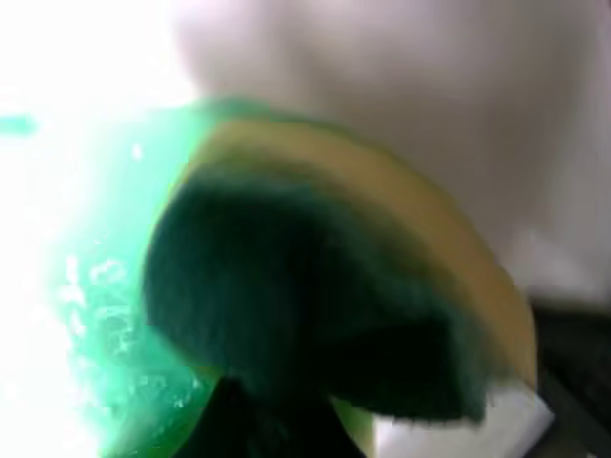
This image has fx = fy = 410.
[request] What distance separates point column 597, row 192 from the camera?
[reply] 0.118 meters.
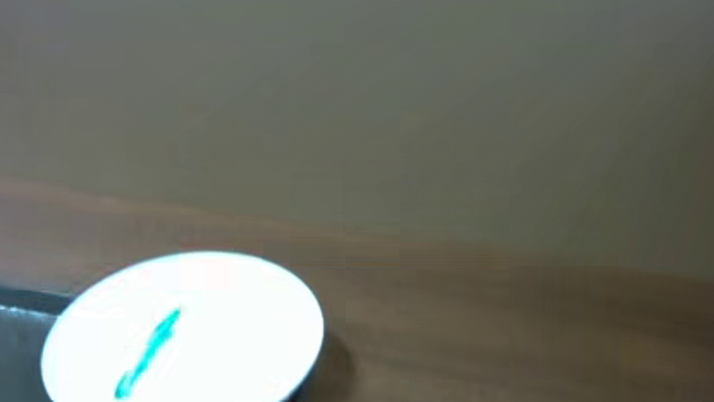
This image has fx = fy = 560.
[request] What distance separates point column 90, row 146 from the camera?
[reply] 0.661 meters.
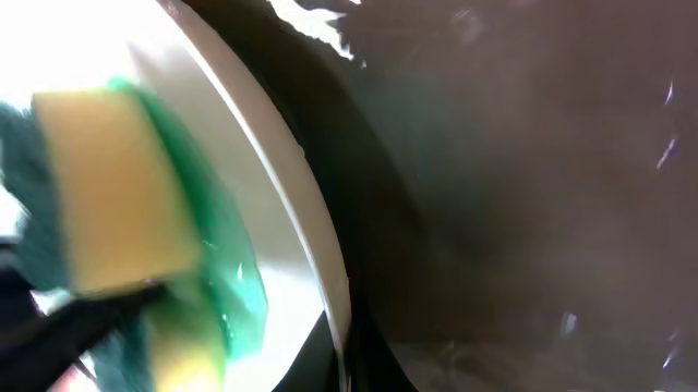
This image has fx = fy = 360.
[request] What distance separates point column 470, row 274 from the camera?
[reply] 0.077 meters.
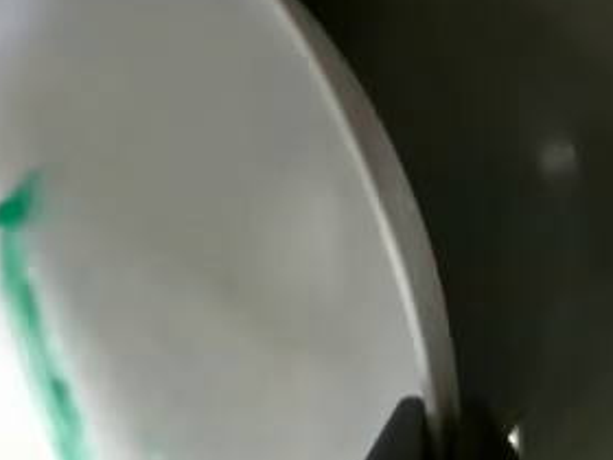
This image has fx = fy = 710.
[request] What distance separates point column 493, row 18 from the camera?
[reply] 0.119 meters.
